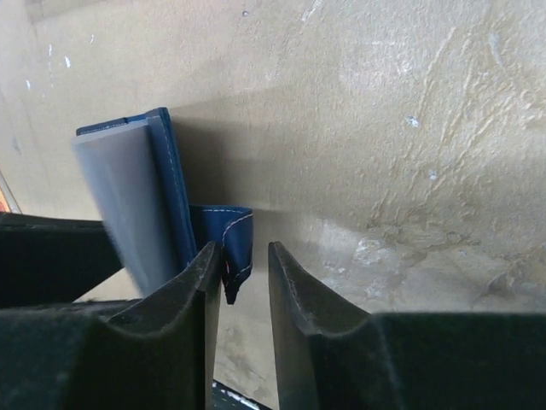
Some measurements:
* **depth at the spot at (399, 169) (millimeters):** 136
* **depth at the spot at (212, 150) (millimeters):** 187
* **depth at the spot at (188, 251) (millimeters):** 154
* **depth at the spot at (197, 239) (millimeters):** 157
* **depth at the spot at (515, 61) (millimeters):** 107
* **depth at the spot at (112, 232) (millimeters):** 148
